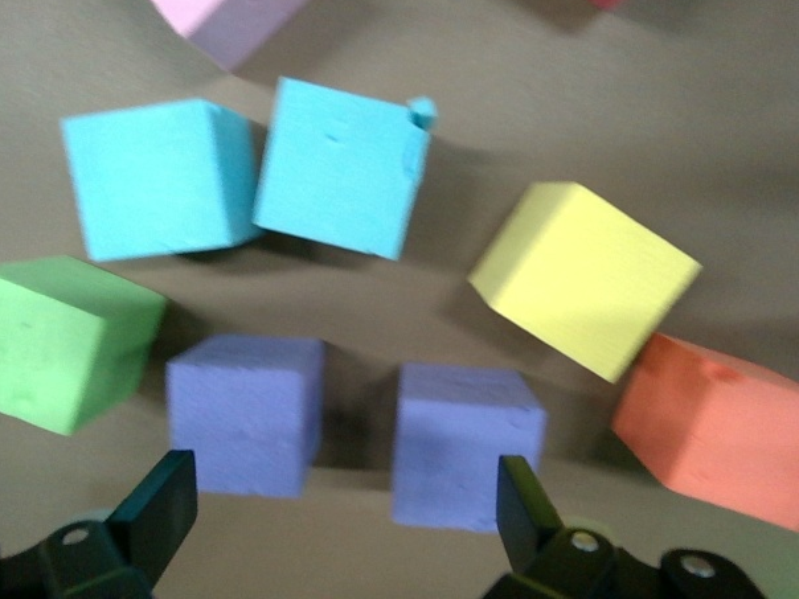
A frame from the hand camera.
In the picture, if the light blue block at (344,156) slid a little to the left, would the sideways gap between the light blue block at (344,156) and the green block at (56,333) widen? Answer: no
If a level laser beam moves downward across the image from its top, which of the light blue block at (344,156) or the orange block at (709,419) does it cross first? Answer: the light blue block
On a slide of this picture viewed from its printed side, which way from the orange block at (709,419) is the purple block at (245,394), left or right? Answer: left
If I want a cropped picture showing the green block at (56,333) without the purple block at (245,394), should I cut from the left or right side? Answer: right
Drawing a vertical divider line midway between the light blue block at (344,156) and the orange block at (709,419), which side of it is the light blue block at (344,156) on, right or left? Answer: left
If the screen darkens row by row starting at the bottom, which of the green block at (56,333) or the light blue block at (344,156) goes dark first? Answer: the green block
